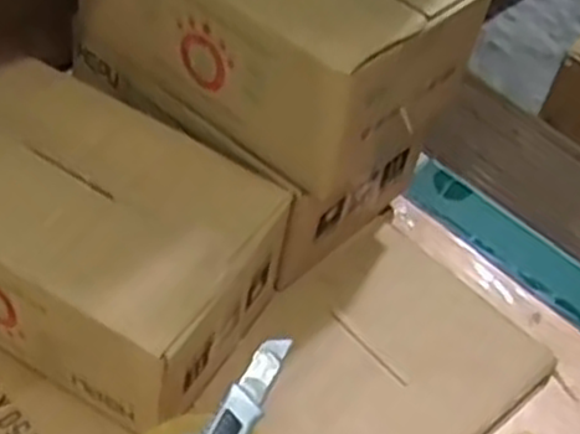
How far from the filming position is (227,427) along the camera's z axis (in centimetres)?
57.6

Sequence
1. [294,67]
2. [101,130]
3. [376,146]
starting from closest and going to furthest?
[294,67]
[101,130]
[376,146]

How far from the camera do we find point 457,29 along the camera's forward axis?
2.194 feet

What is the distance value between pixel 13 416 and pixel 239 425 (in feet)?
0.563

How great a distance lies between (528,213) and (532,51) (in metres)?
1.425

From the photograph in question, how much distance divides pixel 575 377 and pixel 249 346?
269mm

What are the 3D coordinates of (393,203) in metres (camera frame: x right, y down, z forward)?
(0.095, -0.012, 0.850)

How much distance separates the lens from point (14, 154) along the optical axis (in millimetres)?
644

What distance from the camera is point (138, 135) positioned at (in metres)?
0.664

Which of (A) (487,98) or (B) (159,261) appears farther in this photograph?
(A) (487,98)

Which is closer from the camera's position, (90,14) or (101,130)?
(101,130)

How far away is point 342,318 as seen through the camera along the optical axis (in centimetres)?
72.8

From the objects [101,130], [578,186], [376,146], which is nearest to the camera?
[101,130]

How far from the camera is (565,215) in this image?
3.394 feet

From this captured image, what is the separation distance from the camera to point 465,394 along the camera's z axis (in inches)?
27.73

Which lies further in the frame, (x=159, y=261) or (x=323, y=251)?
(x=323, y=251)

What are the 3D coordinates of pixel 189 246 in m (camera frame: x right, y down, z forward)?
(-0.068, 0.020, 0.617)

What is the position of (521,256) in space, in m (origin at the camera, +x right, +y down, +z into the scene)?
(0.207, 0.035, 0.832)

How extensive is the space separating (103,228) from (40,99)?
0.131m

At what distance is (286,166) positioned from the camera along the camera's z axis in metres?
0.667

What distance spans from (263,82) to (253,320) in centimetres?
19.4

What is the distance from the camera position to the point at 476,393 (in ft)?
2.325

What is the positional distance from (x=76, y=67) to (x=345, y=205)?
0.273 m
